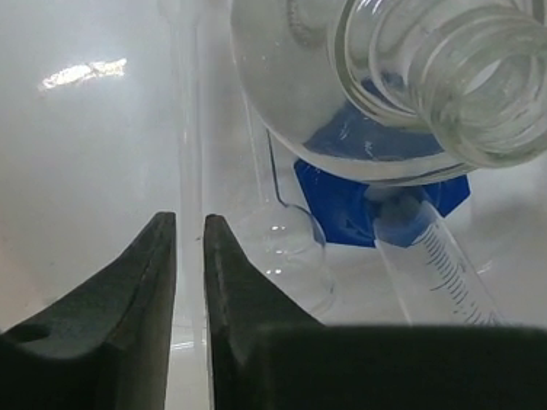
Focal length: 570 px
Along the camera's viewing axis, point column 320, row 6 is 0.11 m out.
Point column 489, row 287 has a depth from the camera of 0.23 m.
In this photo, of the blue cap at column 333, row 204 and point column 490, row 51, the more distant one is the blue cap at column 333, row 204.
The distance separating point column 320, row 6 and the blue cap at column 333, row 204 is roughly 0.08 m.
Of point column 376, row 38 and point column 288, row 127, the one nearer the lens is point column 376, row 38.
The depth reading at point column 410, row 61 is 0.10 m.
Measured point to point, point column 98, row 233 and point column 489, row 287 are 0.15 m apart.
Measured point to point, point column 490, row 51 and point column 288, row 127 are 0.05 m apart.
